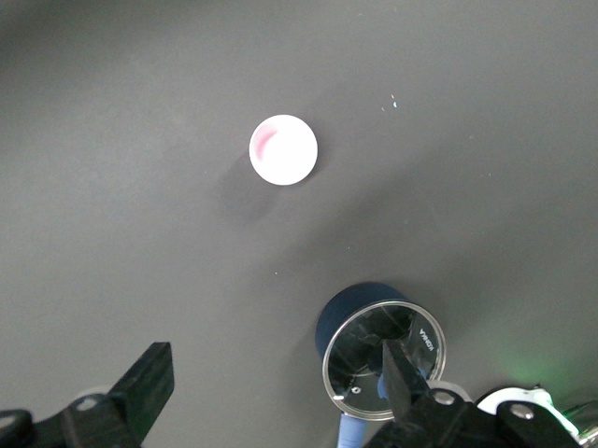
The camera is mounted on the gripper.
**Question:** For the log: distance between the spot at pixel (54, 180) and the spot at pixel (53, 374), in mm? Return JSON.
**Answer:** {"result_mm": 261}

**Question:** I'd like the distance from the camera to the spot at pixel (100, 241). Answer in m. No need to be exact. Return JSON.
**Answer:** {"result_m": 0.46}

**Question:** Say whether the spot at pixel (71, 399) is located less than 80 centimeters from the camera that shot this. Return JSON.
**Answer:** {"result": true}

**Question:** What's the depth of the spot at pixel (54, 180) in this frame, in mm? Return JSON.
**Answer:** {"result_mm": 439}

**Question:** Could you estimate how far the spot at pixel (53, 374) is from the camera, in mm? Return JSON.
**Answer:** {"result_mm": 482}

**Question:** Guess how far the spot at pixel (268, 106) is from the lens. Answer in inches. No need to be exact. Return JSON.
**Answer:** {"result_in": 18}

